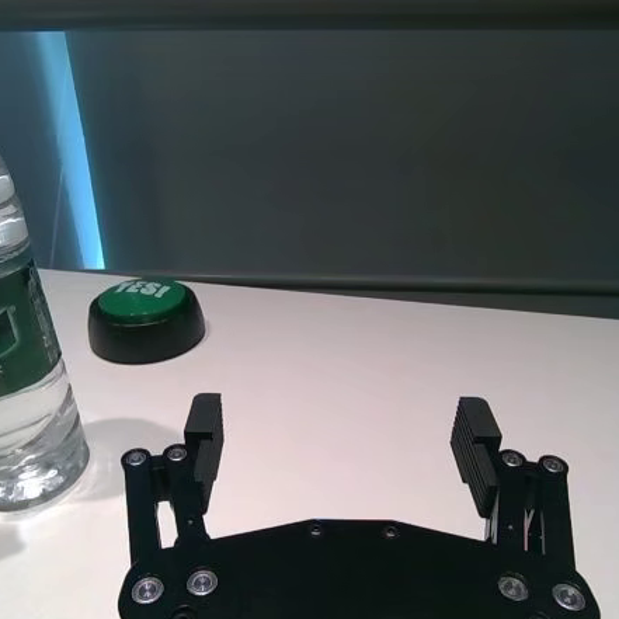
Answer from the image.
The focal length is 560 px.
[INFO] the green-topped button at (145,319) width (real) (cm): 8.1
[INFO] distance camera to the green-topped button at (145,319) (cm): 38.6
